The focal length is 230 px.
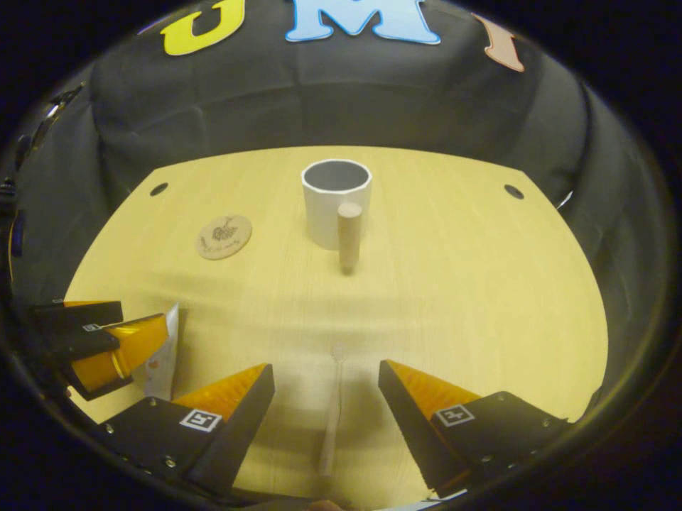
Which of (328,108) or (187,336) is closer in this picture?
(187,336)

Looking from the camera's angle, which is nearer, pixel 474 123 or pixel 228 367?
pixel 228 367

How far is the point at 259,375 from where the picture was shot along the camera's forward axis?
0.116m

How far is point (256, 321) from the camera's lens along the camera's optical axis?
9.18 inches

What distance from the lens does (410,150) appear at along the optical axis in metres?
0.507

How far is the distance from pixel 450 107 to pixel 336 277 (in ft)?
1.758

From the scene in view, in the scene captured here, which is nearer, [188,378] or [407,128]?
[188,378]

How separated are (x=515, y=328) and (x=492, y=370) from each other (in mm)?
74

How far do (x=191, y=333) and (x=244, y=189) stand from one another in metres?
0.307

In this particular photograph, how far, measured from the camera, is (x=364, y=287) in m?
0.264

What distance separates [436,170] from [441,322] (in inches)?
14.82

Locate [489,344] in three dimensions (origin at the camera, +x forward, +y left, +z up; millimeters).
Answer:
(210, -180, -118)

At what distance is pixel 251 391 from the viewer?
95 millimetres

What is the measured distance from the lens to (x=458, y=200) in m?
0.374

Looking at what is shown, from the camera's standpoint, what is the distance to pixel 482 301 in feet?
0.813

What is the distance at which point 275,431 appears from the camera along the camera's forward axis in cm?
15.3

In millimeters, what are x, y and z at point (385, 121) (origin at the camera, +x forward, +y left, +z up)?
(461, -114, 373)

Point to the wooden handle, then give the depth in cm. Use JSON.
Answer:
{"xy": [349, 234], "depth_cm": 21.9}
